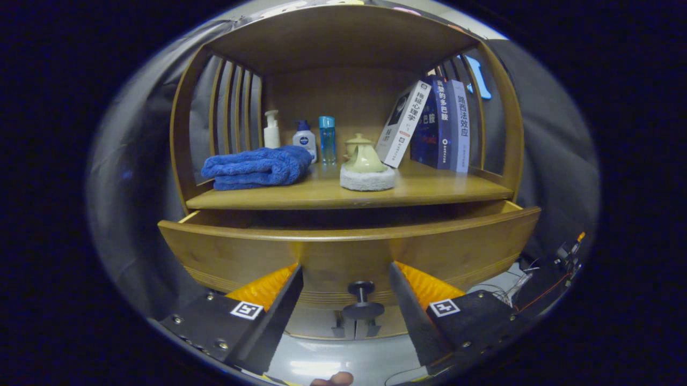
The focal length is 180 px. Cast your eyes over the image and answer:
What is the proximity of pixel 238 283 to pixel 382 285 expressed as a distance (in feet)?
0.55

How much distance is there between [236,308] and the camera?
5.9 centimetres

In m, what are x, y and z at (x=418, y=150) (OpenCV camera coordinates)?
(0.195, -0.156, 0.437)

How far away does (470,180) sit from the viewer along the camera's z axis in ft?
0.85

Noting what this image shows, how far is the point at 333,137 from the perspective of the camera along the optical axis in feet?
1.38

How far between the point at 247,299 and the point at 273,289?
0.02 metres

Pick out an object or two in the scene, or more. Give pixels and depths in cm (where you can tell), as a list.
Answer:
- wooden cabinet (185, 155)
- countertop (429, 190): 21.4 cm
- clear blue bottle (326, 138)
- blue-capped white bottle (305, 138): 42.8 cm
- folded blue towel (257, 168): 22.7 cm
- pale green teapot (364, 157): 22.2 cm

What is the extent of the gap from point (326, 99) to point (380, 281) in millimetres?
536

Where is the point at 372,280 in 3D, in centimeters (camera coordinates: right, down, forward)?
(2.4, 8.7, 15.0)

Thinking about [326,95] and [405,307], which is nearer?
[405,307]

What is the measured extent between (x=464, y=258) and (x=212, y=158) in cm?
39.5

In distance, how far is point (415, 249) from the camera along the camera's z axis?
0.453 ft

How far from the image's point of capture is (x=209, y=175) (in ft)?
0.73

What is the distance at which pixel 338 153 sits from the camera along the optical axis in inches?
19.97

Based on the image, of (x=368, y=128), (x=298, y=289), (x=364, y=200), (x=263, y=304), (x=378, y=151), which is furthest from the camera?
(x=368, y=128)

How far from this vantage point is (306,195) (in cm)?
20.8

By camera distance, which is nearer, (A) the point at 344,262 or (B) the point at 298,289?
(B) the point at 298,289

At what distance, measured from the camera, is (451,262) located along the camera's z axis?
147mm
